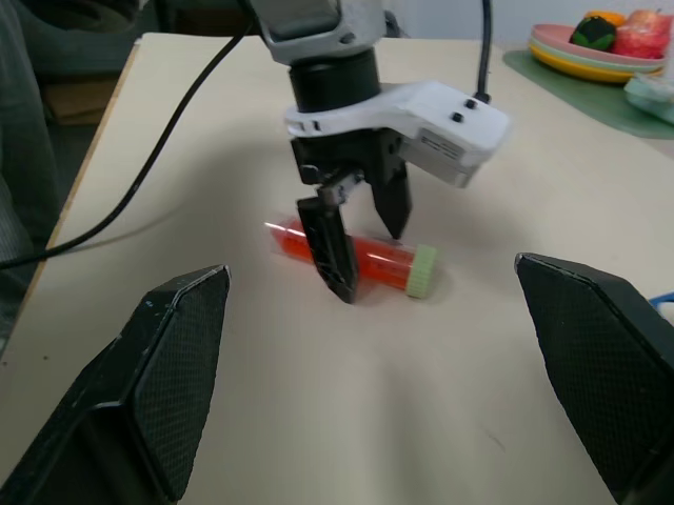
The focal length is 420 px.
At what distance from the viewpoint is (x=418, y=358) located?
230 mm

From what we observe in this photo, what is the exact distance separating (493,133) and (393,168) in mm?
59

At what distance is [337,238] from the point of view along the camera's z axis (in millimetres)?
233

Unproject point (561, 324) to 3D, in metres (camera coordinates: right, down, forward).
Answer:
(0.046, 0.014, 0.081)

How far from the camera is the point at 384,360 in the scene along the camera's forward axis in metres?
0.228

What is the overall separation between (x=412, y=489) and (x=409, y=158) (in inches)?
6.53

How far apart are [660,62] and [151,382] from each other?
743mm

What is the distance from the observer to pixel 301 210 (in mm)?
233

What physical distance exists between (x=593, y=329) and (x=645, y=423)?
0.053 ft

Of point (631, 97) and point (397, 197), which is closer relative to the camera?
point (397, 197)

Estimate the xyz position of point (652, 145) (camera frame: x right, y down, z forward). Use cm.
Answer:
(36.2, -12.0, 46.2)

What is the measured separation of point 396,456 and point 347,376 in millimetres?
46

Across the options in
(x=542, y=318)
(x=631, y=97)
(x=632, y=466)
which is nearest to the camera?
(x=632, y=466)

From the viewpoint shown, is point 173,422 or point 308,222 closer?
point 173,422

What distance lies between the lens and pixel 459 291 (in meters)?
0.266

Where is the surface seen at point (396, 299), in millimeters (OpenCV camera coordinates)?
(41, 30, 259)

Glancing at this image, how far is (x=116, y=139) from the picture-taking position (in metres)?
0.388

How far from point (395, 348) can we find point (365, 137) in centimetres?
11.7

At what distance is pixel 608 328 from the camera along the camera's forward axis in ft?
0.224

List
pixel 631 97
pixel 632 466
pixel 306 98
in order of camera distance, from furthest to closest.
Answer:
pixel 631 97 → pixel 306 98 → pixel 632 466

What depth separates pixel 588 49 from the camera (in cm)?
57.1

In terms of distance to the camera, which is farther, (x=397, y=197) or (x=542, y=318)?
(x=397, y=197)

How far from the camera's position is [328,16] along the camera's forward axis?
0.619 feet
